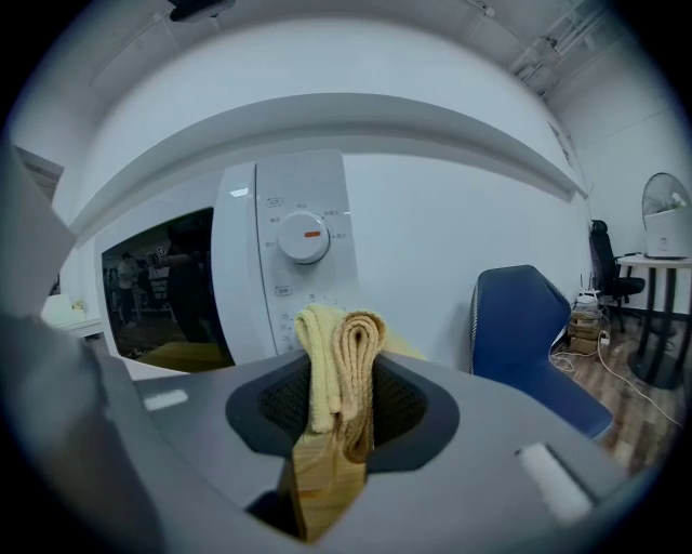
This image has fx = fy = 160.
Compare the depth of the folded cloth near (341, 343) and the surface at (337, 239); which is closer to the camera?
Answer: folded cloth near (341, 343)
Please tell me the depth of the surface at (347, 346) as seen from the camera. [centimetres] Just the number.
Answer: 8.8
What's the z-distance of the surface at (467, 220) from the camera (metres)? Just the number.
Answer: 0.604
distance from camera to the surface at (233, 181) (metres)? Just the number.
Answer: 0.114
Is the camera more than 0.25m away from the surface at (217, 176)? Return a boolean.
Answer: false
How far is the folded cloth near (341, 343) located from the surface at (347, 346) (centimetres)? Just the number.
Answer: 0.4
